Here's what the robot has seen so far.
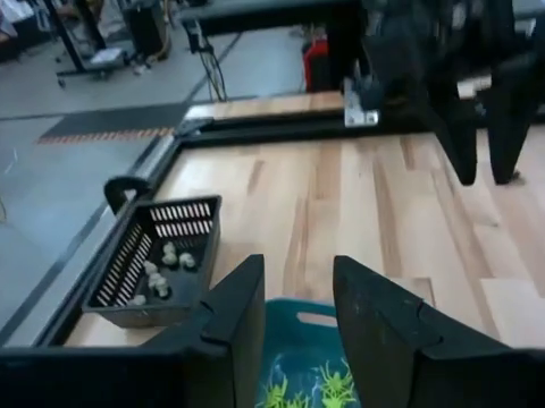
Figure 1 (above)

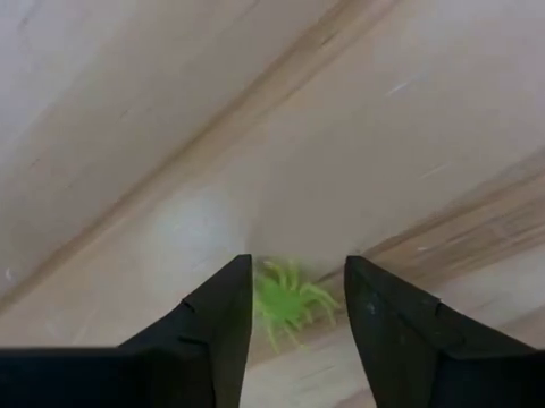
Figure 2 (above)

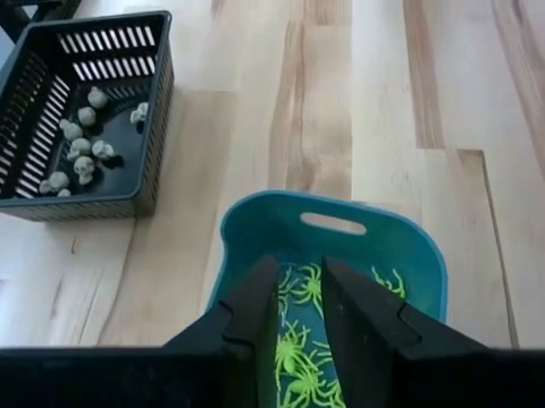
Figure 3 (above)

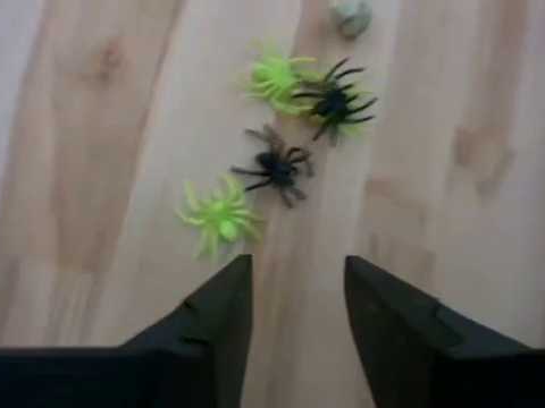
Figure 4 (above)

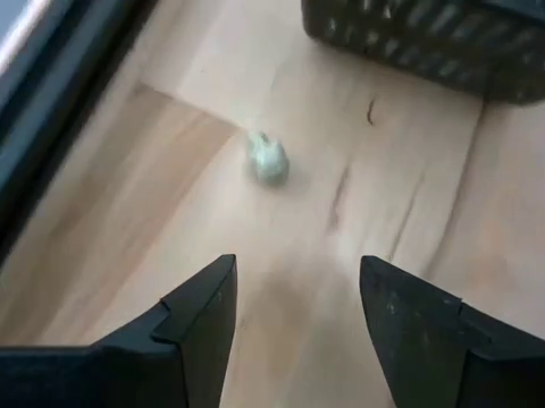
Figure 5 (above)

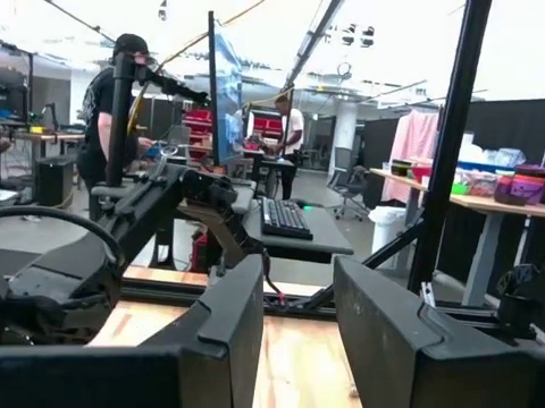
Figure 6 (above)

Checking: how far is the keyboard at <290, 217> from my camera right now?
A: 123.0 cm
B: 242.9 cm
A
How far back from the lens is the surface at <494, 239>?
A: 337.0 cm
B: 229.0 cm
B
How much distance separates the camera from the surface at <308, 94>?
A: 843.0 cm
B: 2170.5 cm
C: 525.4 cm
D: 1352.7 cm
C
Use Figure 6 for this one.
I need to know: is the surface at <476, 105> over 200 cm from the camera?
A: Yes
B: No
A
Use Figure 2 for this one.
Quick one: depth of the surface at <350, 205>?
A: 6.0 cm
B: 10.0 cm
B
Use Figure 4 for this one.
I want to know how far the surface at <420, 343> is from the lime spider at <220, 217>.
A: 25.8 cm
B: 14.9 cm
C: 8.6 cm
C
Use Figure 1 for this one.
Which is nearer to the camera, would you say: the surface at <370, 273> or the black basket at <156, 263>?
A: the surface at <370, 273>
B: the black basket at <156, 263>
A
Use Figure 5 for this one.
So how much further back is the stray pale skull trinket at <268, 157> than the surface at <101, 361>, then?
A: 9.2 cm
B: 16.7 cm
A
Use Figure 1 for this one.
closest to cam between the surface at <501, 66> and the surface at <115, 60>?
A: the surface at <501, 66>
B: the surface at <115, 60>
A
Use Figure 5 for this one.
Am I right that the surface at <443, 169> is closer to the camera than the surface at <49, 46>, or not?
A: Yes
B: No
B
